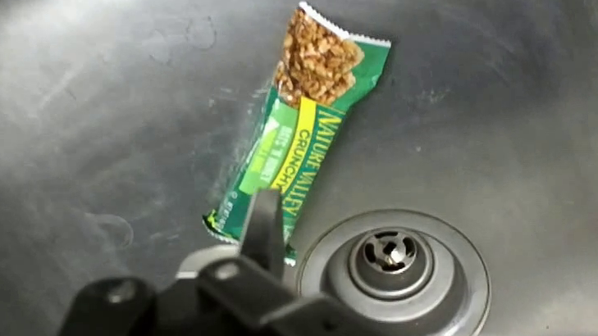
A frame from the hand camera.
* **depth diff the chocolate bar located at (313, 134) - the spot at (284, 327):** 21.8 centimetres
* **nearer item, the spot at (124, 252) vs the spot at (147, 2):** The spot at (147, 2)
* **the spot at (106, 144) depth:** 33.1 centimetres
